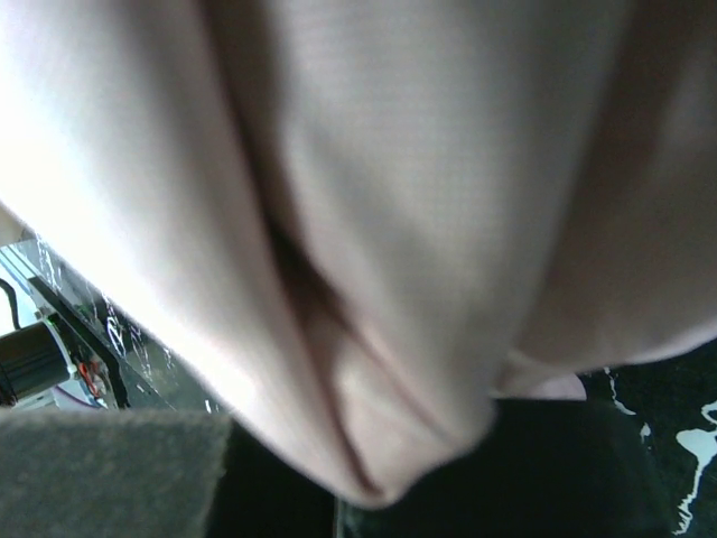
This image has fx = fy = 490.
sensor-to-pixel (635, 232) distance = 8 centimetres
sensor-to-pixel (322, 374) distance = 6 centimetres
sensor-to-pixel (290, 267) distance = 6 centimetres
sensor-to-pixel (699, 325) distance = 8 centimetres
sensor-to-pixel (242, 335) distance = 6 centimetres
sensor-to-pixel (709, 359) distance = 9 centimetres
